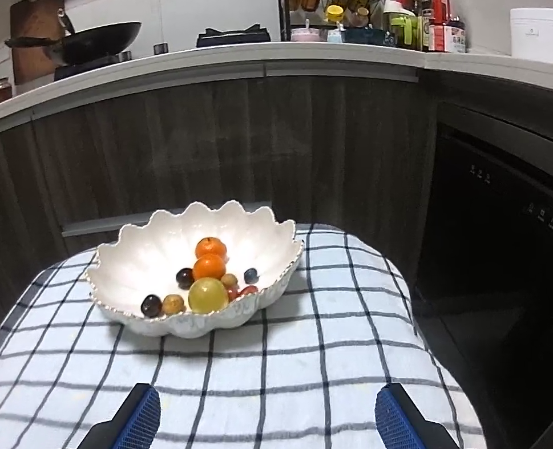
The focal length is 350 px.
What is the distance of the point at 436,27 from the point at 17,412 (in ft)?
3.59

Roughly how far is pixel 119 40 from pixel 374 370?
1.06 m

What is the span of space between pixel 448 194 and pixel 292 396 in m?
0.62

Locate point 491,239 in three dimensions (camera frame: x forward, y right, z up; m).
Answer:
(0.577, 0.405, -0.011)

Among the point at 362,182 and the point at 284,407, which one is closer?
the point at 284,407

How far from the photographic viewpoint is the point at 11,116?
2.258ft

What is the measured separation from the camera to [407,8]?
2.959ft

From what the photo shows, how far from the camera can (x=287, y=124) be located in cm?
78.0

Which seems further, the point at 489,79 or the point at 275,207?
the point at 275,207

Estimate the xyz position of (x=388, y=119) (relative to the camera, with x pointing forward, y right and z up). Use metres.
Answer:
(0.782, 0.262, 0.257)

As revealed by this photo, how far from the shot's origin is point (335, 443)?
24.4 cm

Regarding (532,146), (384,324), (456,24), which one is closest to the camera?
(384,324)

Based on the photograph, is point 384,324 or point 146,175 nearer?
point 384,324

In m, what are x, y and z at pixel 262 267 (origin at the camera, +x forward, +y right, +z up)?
(0.488, -0.020, -0.060)

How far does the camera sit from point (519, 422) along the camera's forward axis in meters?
0.44

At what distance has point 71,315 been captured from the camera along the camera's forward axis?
1.357 ft

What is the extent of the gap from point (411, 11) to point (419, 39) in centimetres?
14.0

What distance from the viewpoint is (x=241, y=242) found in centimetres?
53.3

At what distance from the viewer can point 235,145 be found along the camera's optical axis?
794 mm

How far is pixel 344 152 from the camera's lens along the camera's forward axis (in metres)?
0.81

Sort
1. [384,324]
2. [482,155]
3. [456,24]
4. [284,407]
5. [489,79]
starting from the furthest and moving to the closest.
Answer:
[456,24] > [482,155] > [489,79] > [384,324] > [284,407]

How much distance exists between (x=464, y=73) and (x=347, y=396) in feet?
2.07

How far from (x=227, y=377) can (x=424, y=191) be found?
2.370 feet
